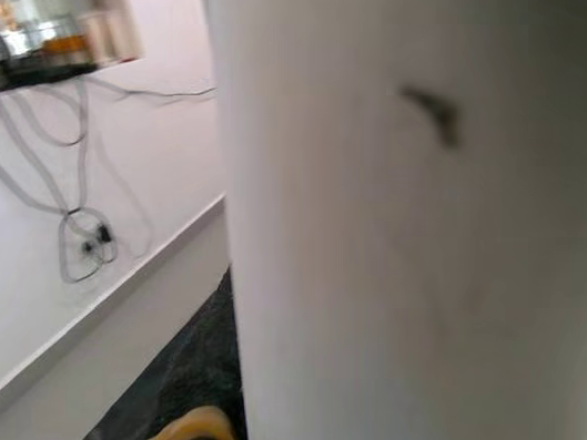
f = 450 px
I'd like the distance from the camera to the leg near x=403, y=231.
Roughly 0.047 m.
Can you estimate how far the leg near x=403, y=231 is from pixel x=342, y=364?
Roughly 0.020 m.
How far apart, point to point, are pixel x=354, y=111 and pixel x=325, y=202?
Roughly 0.010 m.
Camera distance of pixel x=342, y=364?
Roughly 0.055 m.
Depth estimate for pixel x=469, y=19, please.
Roughly 0.038 m.
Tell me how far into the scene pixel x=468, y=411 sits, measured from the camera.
Roughly 0.054 m.
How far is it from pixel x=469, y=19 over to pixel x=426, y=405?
Roughly 0.044 m.
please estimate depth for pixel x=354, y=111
Roughly 0.044 m.
